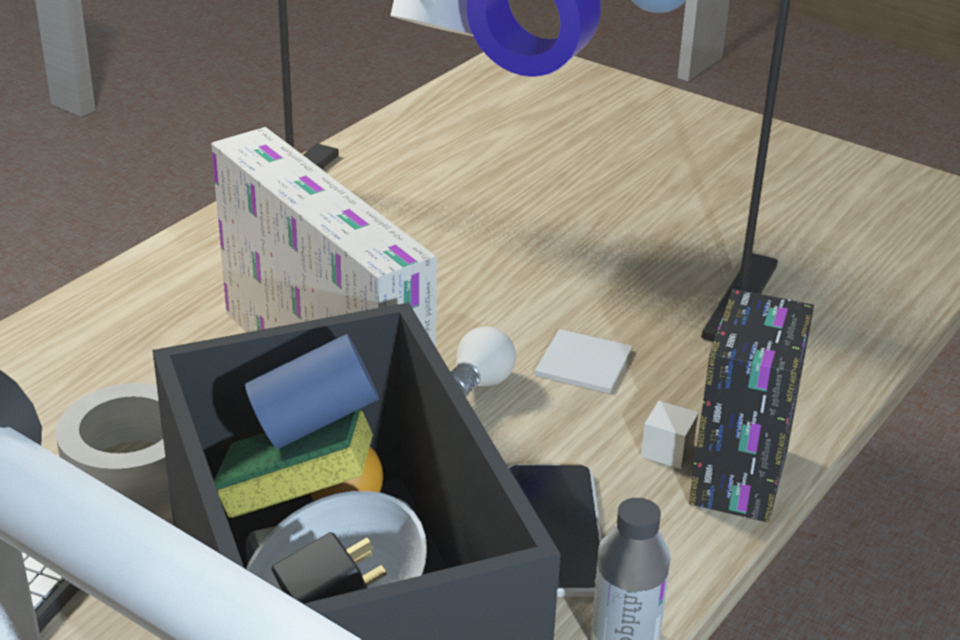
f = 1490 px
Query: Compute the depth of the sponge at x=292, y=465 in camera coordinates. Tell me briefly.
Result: Depth: 1.07 m.
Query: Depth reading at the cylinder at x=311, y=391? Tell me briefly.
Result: Roughly 1.06 m from the viewpoint.
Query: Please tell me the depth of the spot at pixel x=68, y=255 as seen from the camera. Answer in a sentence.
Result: That's 3.01 m.
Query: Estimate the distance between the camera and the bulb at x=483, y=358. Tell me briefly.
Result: Around 1.32 m.
